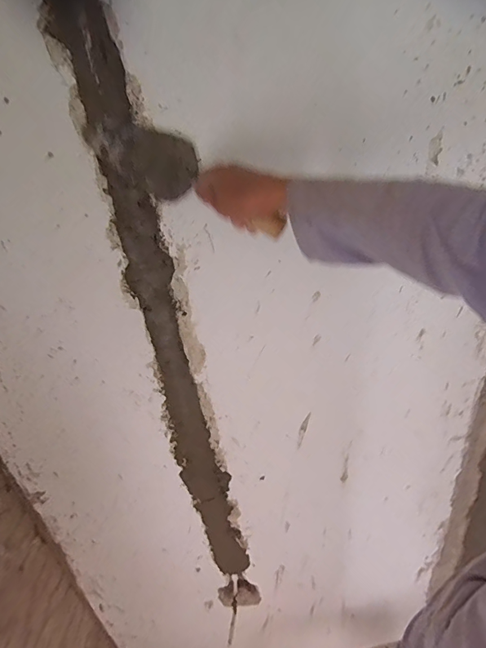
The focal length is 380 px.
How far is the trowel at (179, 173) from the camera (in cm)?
51.5
